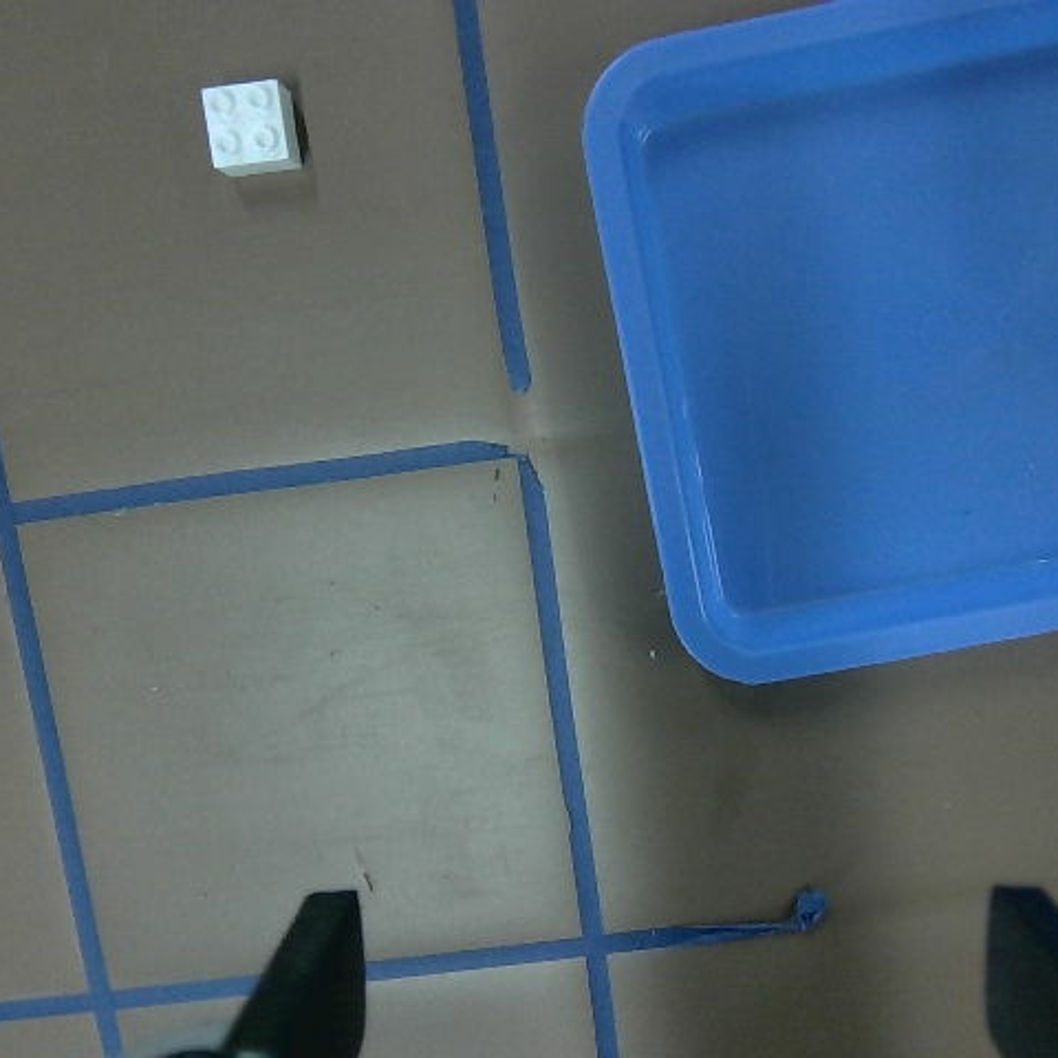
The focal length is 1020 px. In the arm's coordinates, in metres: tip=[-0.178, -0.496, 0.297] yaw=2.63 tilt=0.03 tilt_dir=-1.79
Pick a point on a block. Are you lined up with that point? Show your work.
Block: at (252, 128)
Spot straight below the gripper: (639, 601)
Error right in the picture ~ -0.156 m
Error up in the picture ~ 0.204 m
Picture right, in the arm's axes = (cos(yaw), sin(yaw)) = (cos(2.63), sin(2.63)) = (-0.872, 0.490)
Picture up, in the arm's axes = (-sin(yaw), cos(yaw)) = (-0.490, -0.872)
Move = error right * picture right + error up * picture up = -0.156 * (-0.872, 0.490) + 0.204 * (-0.490, -0.872) = (0.036, -0.254) m
Target = tip + move = (-0.178, -0.496) + (0.036, -0.254) = (-0.142, -0.750) m
Distance to move = sqrt(0.036**2 + (-0.254)**2) = 0.257 m
Lined up (within 0.02 m)? 0.257 >= 0.02, so no
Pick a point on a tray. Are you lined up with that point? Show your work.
Tray: at (946, 331)
Spot straight below the gripper: (639, 601)
Error right in the picture ~ 0.136 m
Error up in the picture ~ 0.117 m
Picture right, in the arm's axes = (cos(yaw), sin(yaw)) = (cos(2.63), sin(2.63)) = (-0.872, 0.490)
Picture up, in the arm's axes = (-sin(yaw), cos(yaw)) = (-0.490, -0.872)
Move = error right * picture right + error up * picture up = 0.136 * (-0.872, 0.490) + 0.117 * (-0.490, -0.872) = (-0.176, -0.035) m
Target = tip + move = (-0.178, -0.496) + (-0.176, -0.035) = (-0.354, -0.531) m
Distance to move = sqrt((-0.176)**2 + (-0.035)**2) = 0.179 m
Lined up (within 0.02 m)? 0.179 >= 0.02, so no
